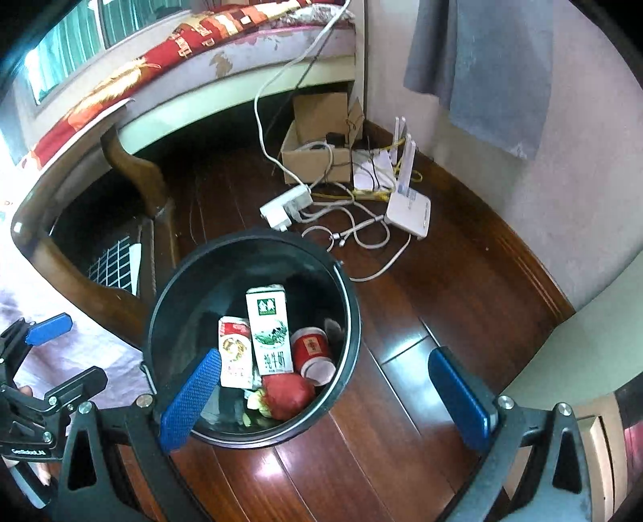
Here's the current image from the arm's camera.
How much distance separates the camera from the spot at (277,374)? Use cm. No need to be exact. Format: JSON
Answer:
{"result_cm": 35}
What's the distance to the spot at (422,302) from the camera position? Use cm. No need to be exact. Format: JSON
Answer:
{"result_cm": 49}
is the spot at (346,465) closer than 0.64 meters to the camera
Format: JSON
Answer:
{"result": true}
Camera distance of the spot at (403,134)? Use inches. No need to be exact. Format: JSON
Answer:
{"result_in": 26}
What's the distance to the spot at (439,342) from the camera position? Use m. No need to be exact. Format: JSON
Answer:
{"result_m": 0.44}
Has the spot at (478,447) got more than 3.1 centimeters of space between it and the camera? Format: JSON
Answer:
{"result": true}
